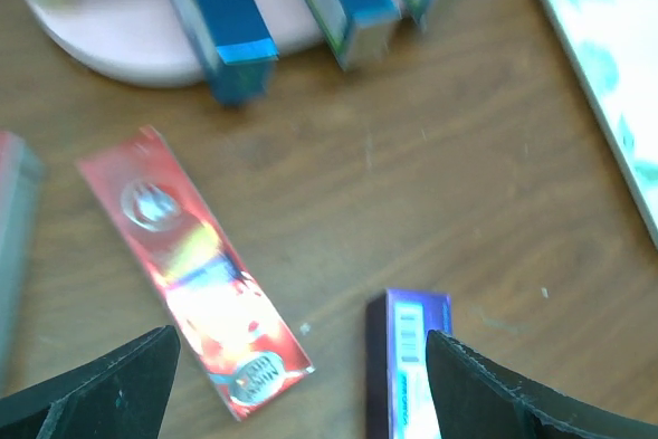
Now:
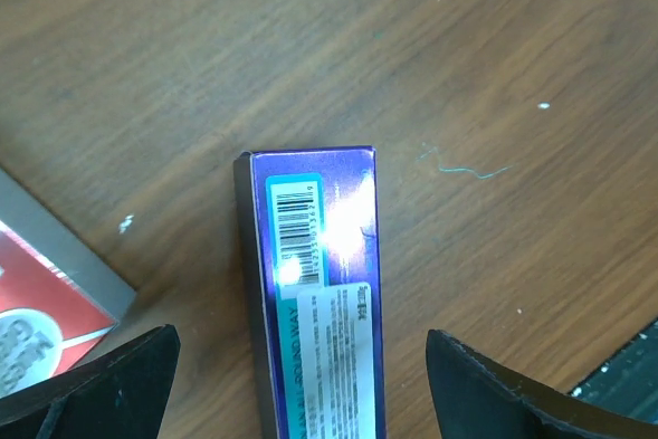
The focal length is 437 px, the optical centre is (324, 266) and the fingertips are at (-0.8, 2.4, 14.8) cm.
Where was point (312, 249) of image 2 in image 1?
[416, 343]
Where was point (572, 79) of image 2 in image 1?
[560, 279]
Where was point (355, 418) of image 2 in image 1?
out of view
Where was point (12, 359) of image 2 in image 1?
[257, 377]
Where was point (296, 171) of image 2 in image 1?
[410, 301]
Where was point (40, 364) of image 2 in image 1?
[269, 383]
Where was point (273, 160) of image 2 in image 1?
[399, 293]
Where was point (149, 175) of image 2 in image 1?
[321, 303]
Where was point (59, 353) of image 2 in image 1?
[282, 380]
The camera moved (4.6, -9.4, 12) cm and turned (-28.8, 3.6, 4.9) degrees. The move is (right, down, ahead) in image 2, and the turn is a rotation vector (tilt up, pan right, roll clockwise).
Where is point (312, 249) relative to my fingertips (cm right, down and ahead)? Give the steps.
Match in image 1: (416, 343)
Lens distortion: small
Corrected for the turn = (416, 343) rotated by (28.8, -3.6, -4.9) degrees = (387, 110)
Parallax in y = 110 - 249 = -139 px
Pixels from centre = 110 - 266 = -156 px
Depth = (focal length * move down - pixels from centre * move ahead) / parallax = (437 * (-9.4) - (-156) * 12) / (-139) = (-4107.8 - (-1872)) / (-139) = -2235.8 / (-139) = 16.1 cm
Right of the camera = (x - centre x) * depth / focal length = (312 - 324) * 16.1 / 437 = -0.4 cm
Down from the camera = (y - centre y) * depth / focal length = (249 - 266) * 16.1 / 437 = -0.6 cm
Offset = (right, down, depth) - fingertips = (-0.4, -0.6, 16.1) - (-0.8, 2.4, 14.8) = (0.4, -3.0, 1.3) cm
Between the fingers? no
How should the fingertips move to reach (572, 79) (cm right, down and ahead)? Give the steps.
Match in image 1: (560, 279)
Lens distortion: small
Corrected for the turn = (560, 279) rotated by (28.8, -3.6, -4.9) degrees = (544, 24)
Parallax in y = 24 - 79 = -55 px
Pixels from centre = 24 - 266 = -242 px
Depth = (focal length * move down - pixels from centre * move ahead) / parallax = (437 * (-9.4) - (-242) * 12) / (-55) = (-4107.8 - (-2904)) / (-55) = -1203.8 / (-55) = 21.9 cm
Right of the camera ≈ 12.6 cm
Down from the camera ≈ -9.5 cm
Offset = (right, down, depth) - fingertips = (12.6, -9.5, 21.9) - (-0.8, 2.4, 14.8) = (13.4, -11.9, 7.1) cm
Between the fingers? no
